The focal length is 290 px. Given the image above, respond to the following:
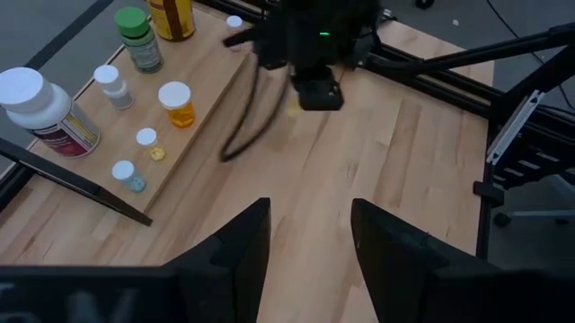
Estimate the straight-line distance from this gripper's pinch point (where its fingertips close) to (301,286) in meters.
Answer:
0.37

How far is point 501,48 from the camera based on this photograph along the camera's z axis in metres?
0.50

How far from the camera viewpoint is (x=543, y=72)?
20.15 inches

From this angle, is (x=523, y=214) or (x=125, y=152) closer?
(x=125, y=152)

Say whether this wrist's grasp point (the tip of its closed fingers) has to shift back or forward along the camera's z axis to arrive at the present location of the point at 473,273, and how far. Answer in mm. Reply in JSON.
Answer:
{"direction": "back", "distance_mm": 54}

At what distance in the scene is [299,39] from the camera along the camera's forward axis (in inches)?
11.18

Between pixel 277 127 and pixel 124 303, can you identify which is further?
pixel 277 127

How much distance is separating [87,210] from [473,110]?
76.2cm

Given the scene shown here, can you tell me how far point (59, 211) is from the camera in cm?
43.5

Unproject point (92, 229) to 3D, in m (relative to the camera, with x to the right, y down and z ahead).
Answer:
(-0.294, 0.097, 0.432)

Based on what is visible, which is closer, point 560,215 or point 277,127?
point 277,127

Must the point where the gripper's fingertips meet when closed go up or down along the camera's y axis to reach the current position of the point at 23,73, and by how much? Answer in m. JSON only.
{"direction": "up", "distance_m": 0.124}

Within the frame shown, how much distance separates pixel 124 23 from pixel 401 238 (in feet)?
1.62

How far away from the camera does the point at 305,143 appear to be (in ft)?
1.78

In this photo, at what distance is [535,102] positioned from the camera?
0.54m

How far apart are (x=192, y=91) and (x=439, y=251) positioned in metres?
0.50

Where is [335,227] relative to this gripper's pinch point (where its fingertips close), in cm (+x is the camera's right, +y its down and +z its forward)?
(6.7, 8.6, 37.8)

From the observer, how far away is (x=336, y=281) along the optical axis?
453 millimetres

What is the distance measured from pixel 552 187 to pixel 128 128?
207.3 centimetres

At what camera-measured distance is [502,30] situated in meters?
2.19

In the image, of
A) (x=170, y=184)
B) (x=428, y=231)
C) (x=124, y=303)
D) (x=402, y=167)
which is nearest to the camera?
(x=124, y=303)

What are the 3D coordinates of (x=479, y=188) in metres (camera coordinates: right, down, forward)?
(0.363, 0.047, 0.551)

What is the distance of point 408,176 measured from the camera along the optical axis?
547 millimetres

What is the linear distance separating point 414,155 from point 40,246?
2.085ft

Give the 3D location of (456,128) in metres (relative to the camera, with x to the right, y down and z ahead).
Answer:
(0.354, -0.076, 0.611)

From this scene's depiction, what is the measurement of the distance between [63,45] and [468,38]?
260.6 cm

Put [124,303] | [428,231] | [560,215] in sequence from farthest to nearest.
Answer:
1. [560,215]
2. [428,231]
3. [124,303]
